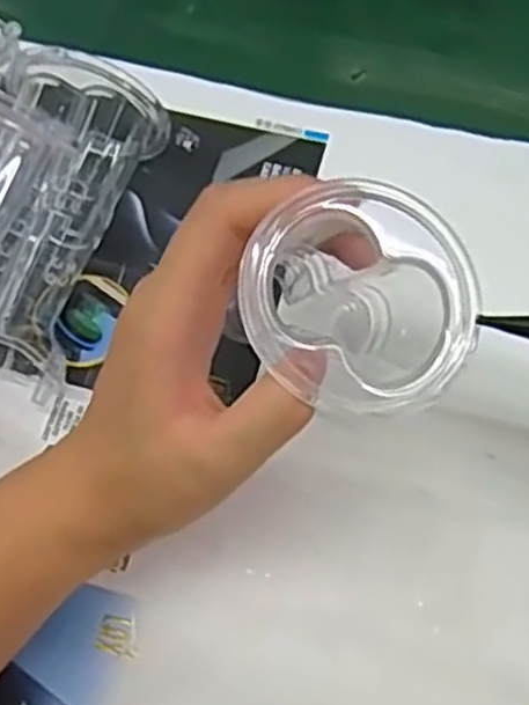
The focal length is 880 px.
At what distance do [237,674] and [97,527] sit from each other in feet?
0.297

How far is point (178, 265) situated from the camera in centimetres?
25.9

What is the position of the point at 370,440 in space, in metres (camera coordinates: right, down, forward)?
(0.043, 0.036, 0.356)

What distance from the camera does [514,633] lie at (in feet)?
1.101

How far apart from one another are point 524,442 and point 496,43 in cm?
42.0

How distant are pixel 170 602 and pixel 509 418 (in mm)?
157

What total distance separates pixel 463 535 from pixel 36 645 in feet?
0.568

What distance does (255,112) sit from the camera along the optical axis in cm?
41.5

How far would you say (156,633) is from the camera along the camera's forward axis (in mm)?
341

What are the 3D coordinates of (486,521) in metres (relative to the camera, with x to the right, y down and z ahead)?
(0.089, 0.068, 0.350)

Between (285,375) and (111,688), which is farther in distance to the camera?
(111,688)

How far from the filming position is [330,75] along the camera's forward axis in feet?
1.500

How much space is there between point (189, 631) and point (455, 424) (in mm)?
136

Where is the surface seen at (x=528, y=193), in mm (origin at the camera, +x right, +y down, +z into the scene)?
(125, -75, 413)

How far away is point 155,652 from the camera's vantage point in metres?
0.339

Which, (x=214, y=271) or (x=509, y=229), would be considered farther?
(x=509, y=229)

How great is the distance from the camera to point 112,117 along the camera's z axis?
0.377 m

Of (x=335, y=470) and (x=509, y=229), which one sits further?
(x=509, y=229)

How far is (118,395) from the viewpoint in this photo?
273 mm

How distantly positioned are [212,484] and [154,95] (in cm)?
19.3

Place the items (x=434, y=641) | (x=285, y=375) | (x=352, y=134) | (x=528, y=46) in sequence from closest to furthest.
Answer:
1. (x=285, y=375)
2. (x=434, y=641)
3. (x=352, y=134)
4. (x=528, y=46)

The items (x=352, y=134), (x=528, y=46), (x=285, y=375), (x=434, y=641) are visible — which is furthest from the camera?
(x=528, y=46)

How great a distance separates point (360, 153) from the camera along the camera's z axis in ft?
1.363
